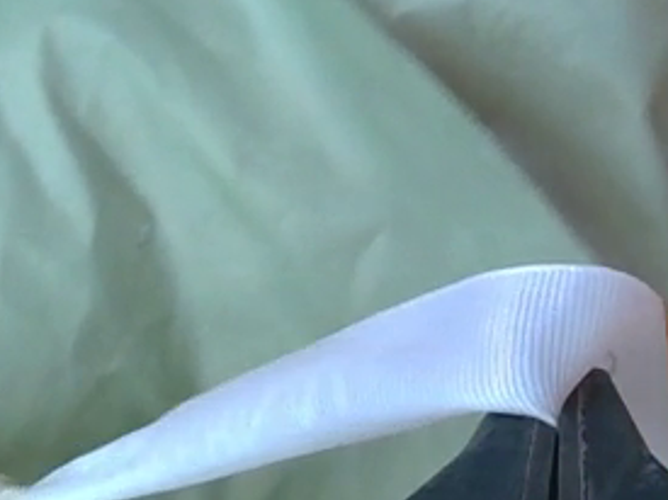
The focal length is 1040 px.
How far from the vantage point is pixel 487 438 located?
11.1cm

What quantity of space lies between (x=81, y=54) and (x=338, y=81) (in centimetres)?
6.2

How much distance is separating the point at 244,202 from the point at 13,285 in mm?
56

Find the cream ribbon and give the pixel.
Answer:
[365, 370]

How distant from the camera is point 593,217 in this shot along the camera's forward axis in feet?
0.786

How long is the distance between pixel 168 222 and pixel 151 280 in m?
0.014

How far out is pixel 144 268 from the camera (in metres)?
0.252

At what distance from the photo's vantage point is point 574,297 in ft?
0.439

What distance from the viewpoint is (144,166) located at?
0.828ft

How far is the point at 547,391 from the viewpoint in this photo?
0.125 meters

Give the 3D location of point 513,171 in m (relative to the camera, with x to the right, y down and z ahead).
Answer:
(0.038, -0.017, 0.218)

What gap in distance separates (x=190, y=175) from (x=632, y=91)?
102 millimetres

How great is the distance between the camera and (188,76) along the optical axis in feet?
0.811

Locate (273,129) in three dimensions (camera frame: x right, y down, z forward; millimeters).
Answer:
(-12, -27, 240)

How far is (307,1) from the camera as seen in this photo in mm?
235
